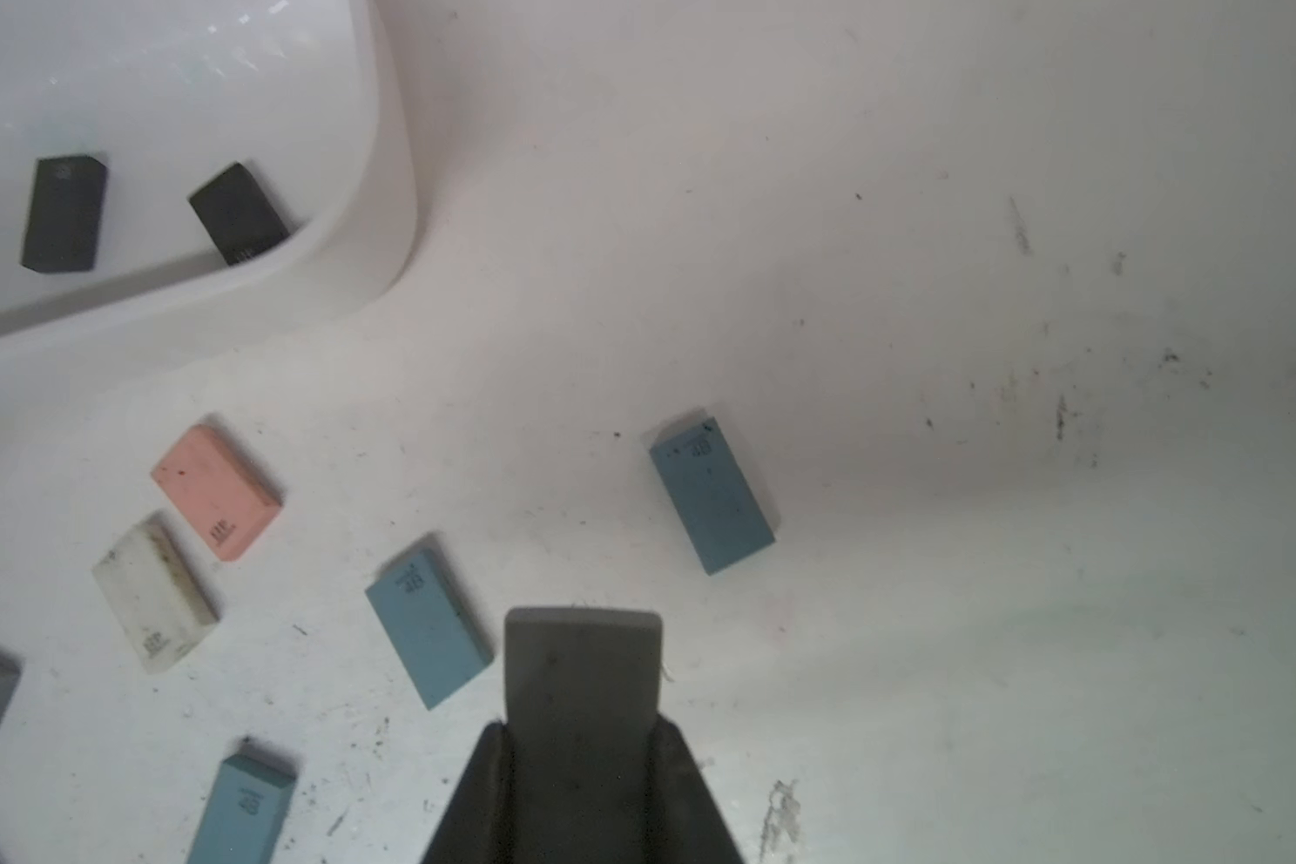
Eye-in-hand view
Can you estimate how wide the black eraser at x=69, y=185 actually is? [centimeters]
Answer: Around 2.8 centimeters, I'd say.
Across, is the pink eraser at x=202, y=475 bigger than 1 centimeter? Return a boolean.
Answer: true
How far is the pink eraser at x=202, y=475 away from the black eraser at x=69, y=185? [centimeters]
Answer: Looks like 13.2 centimeters.
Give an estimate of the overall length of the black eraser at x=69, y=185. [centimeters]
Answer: 4.7 centimeters.
